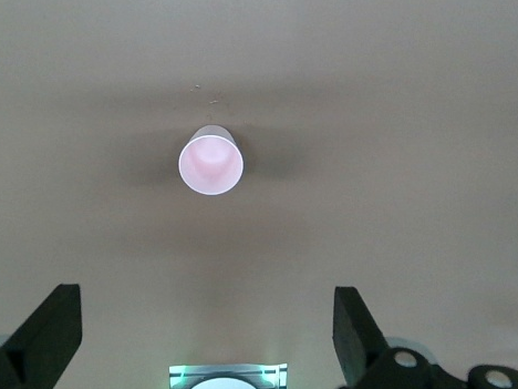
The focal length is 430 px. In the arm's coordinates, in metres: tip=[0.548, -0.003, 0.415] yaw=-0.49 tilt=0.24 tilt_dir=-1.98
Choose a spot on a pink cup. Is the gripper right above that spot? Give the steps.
Pink cup: at (209, 161)
Going straight down, the gripper lands at: (221, 79)
Offset right in the picture ≈ -0.018 m
Offset up in the picture ≈ -0.102 m
Picture right, in the arm's axes = (cos(yaw), sin(yaw)) = (cos(-0.49), sin(-0.49)) = (0.882, -0.471)
Picture up, in the arm's axes = (-sin(yaw), cos(yaw)) = (0.471, 0.882)
Move = offset right × picture right + offset up × picture up = -0.018 × (0.882, -0.471) + (-0.102) × (0.471, 0.882) = (-0.064, -0.081) m
Goal = tip + move = (0.548, -0.003) + (-0.064, -0.081) = (0.484, -0.084) m
Length of the move = √((-0.064)² + (-0.081)²) = 0.103 m
Lined up (within 0.02 m)? 0.103 ≥ 0.02, so no
